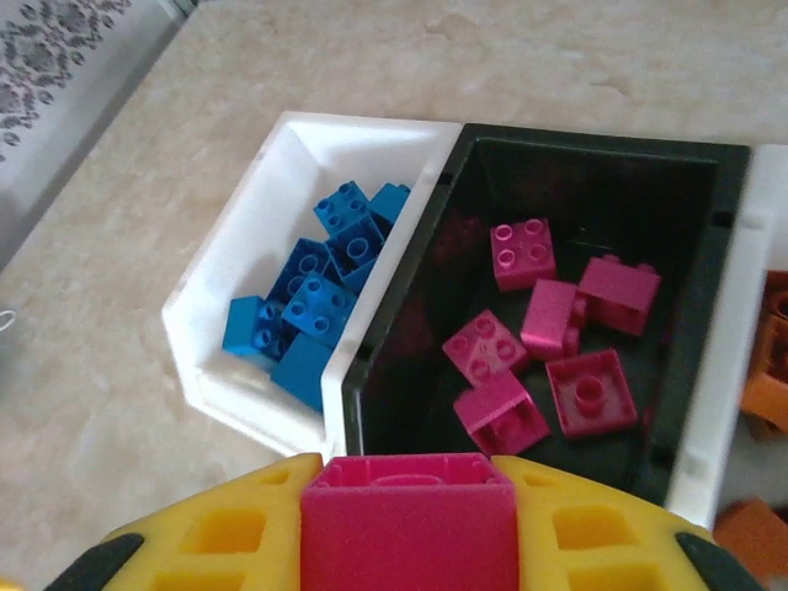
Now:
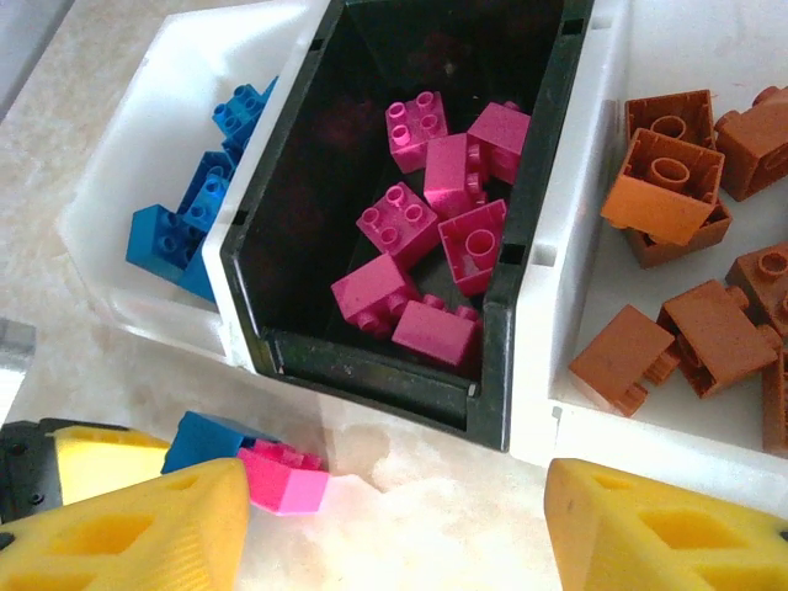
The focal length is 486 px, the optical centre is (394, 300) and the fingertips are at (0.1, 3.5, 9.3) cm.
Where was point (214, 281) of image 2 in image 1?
[328, 406]
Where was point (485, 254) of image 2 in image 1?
[594, 403]
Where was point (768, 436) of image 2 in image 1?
out of view
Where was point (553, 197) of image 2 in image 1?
[704, 404]
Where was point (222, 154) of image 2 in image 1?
[318, 245]
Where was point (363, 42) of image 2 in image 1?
[483, 169]
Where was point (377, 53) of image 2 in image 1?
[494, 180]
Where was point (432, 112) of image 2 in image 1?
[541, 242]
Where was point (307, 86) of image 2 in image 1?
[435, 222]
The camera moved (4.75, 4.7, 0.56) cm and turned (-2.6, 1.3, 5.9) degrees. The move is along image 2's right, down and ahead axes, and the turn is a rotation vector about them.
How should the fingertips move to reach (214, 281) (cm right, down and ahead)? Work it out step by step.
Same point in image 1: (328, 406)
Lens distortion: small
Corrected for the turn = (328, 406) rotated by (2.6, -1.3, -5.9) degrees = (327, 390)
Disparity in x = 327 - 214 = 113 px
Pixels from centre = 327 - 394 = -67 px
Depth = (focal length · move right - pixels from centre · move ahead) / disparity = (486 · 4.75 - (-67) · 0.56) / 113 = (2308.5 - (-37.52)) / 113 = 2346.02 / 113 = 20.8 cm
Right of the camera = (x - centre x) · depth / focal length = (214 - 394) · 20.8 / 486 = -7.7 cm
Down from the camera = (y - centre y) · depth / focal length = (281 - 300) · 20.8 / 486 = -0.8 cm
From the fingertips = (right, down, depth) - fingertips = (-7.7, -0.8, 20.8) - (0.1, 3.5, 9.3) = (-7.8, -4.3, 11.5) cm
Between the fingers? no
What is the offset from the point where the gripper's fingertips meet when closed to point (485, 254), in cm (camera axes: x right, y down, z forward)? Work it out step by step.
Same point in image 1: (594, 403)
Lens distortion: small
Corrected for the turn = (594, 403) rotated by (2.6, -1.3, -5.9) degrees = (588, 359)
Disparity in y = 359 - 254 = 105 px
Pixels from centre = 359 - 300 = 59 px
Depth = (focal length · move down - pixels from centre · move ahead) / disparity = (486 · 4.7 - 59 · 0.56) / 105 = (2284.2 - 33.04) / 105 = 2251.16 / 105 = 21.4 cm
Right of the camera = (x - centre x) · depth / focal length = (485 - 394) · 21.4 / 486 = 4.0 cm
Down from the camera = (y - centre y) · depth / focal length = (254 - 300) · 21.4 / 486 = -2.0 cm
From the fingertips = (right, down, depth) - fingertips = (4.0, -2.0, 21.4) - (0.1, 3.5, 9.3) = (3.9, -5.5, 12.1) cm
Between the fingers? no
